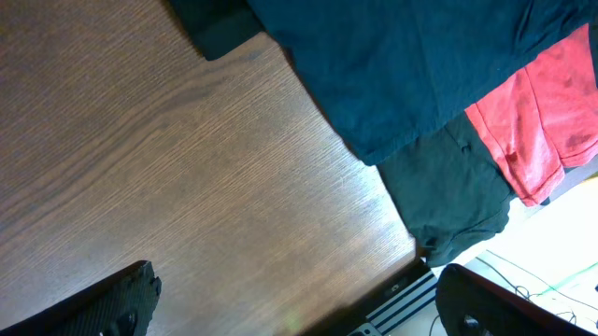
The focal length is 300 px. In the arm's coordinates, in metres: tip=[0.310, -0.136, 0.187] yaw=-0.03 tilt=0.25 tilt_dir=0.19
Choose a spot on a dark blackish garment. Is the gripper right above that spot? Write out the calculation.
Dark blackish garment: pixel (451, 192)
Where the gripper would land: (244, 127)
Error right in the picture ≈ 0.226 m
Error up in the picture ≈ -0.083 m
Picture right, in the arm's axes = (cos(yaw), sin(yaw)) = (cos(-0.03), sin(-0.03)) = (1.000, -0.030)
Picture up, in the arm's axes = (-sin(yaw), cos(yaw)) = (0.030, 1.000)
Move = error right * picture right + error up * picture up = 0.226 * (1.000, -0.030) + (-0.083) * (0.030, 1.000) = (0.224, -0.090) m
Target = tip + move = (0.310, -0.136) + (0.224, -0.090) = (0.534, -0.226) m
Distance to move = sqrt(0.224^2 + (-0.090)^2) = 0.241 m
Lined up (within 0.02 m)? 0.241 >= 0.02, so no
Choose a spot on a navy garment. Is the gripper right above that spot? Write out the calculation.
Navy garment: pixel (399, 60)
Where the gripper would land: (244, 127)
Error right in the picture ≈ 0.133 m
Error up in the picture ≈ 0.058 m
Picture right, in the arm's axes = (cos(yaw), sin(yaw)) = (cos(-0.03), sin(-0.03)) = (1.000, -0.030)
Picture up, in the arm's axes = (-sin(yaw), cos(yaw)) = (0.030, 1.000)
Move = error right * picture right + error up * picture up = 0.133 * (1.000, -0.030) + 0.058 * (0.030, 1.000) = (0.135, 0.054) m
Target = tip + move = (0.310, -0.136) + (0.135, 0.054) = (0.445, -0.082) m
Distance to move = sqrt(0.135^2 + 0.054^2) = 0.145 m
Lined up (within 0.02 m)? 0.145 >= 0.02, so no
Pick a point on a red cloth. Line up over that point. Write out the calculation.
Red cloth: pixel (534, 117)
Where the gripper would land: (244, 127)
Error right in the picture ≈ 0.300 m
Error up in the picture ≈ 0.002 m
Picture right, in the arm's axes = (cos(yaw), sin(yaw)) = (cos(-0.03), sin(-0.03)) = (1.000, -0.030)
Picture up, in the arm's axes = (-sin(yaw), cos(yaw)) = (0.030, 1.000)
Move = error right * picture right + error up * picture up = 0.300 * (1.000, -0.030) + 0.002 * (0.030, 1.000) = (0.300, -0.007) m
Target = tip + move = (0.310, -0.136) + (0.300, -0.007) = (0.610, -0.143) m
Distance to move = sqrt(0.300^2 + (-0.007)^2) = 0.300 m
Lined up before moving (within 0.02 m)? 0.300 >= 0.02, so no
